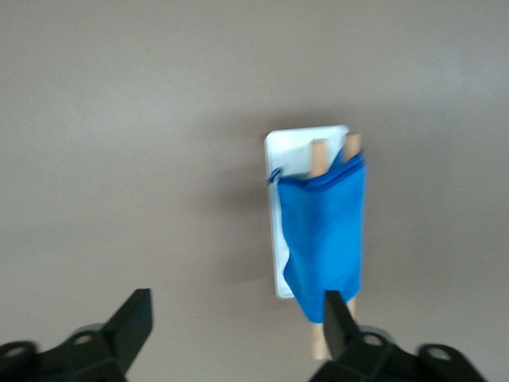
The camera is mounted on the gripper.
> Find: distance between gripper tips and the rails @ (x=318, y=155). Measure in m. Tell me briefly.
0.163m, roughly.
> In this wrist-cam shot, is the towel @ (x=326, y=238) on the left or the right side of the fingers? Tell me briefly.
For the towel @ (x=326, y=238), it's right.
> how far do the fingers have to go forward to get to the towel @ (x=326, y=238)
Measure in m. Tell me briefly.
Something like 0.135m.
